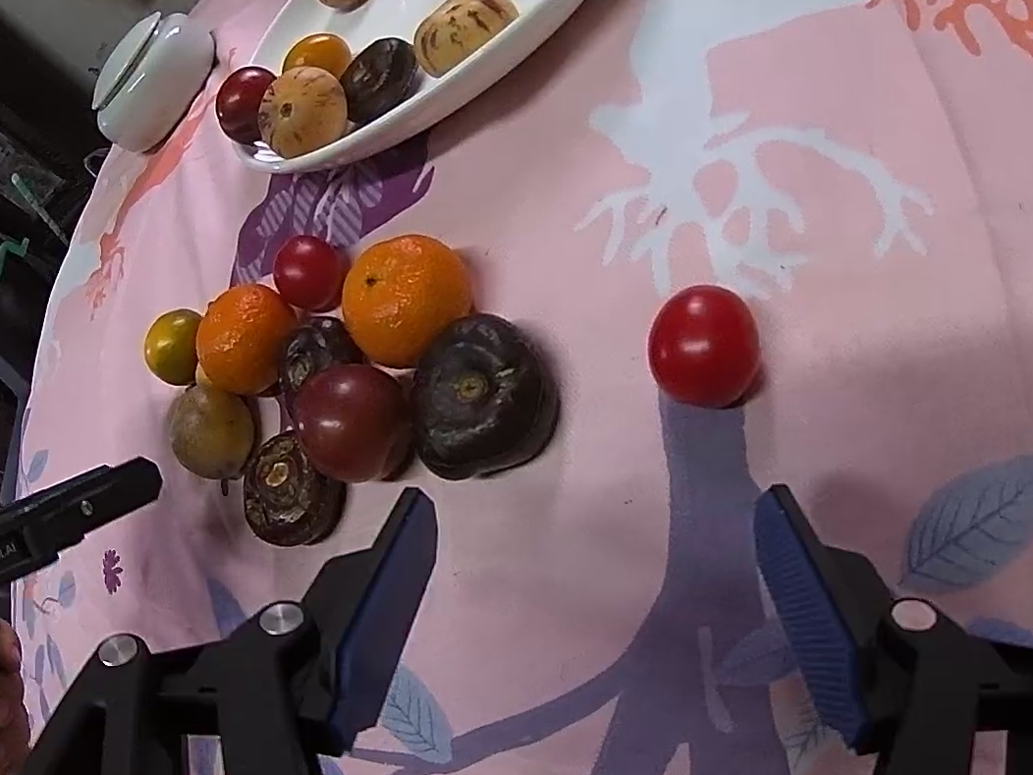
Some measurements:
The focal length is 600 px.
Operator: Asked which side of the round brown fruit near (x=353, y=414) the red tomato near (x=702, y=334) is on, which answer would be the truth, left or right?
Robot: Right
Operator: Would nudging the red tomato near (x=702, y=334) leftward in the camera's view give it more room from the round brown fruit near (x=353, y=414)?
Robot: No
